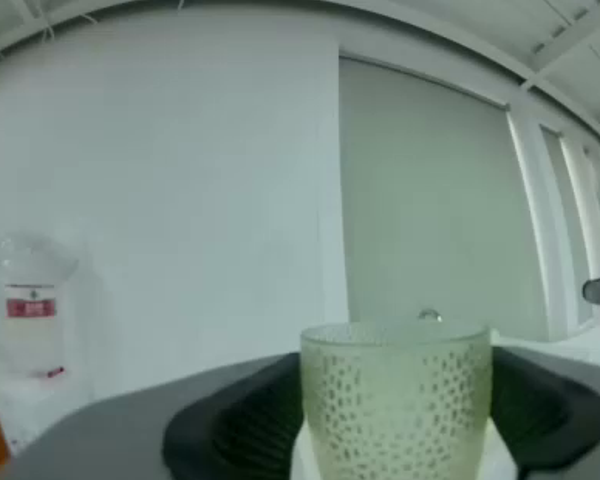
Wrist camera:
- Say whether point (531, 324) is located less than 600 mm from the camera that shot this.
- no
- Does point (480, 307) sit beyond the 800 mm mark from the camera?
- yes
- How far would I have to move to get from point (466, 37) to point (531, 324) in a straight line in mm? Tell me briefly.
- About 2256 mm apart.
